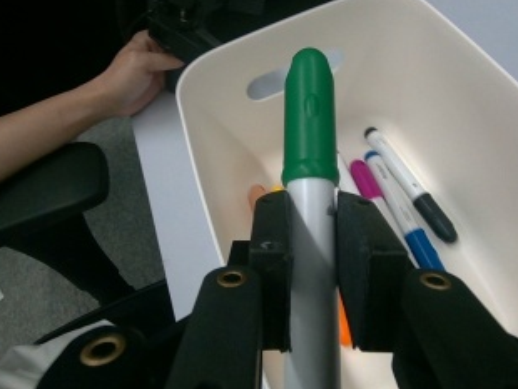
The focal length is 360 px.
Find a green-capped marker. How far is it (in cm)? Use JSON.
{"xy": [308, 151], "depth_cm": 10.7}
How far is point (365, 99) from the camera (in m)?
0.337
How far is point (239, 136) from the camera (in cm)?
32.5
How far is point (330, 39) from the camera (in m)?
0.277
